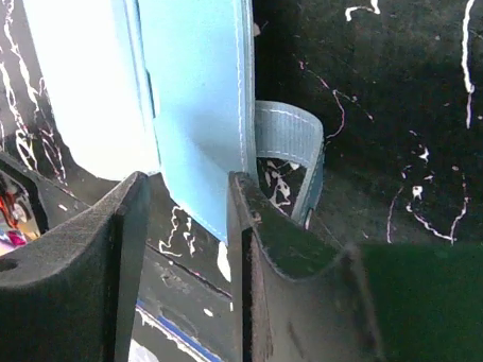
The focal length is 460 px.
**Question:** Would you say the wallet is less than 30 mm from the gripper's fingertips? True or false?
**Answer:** false

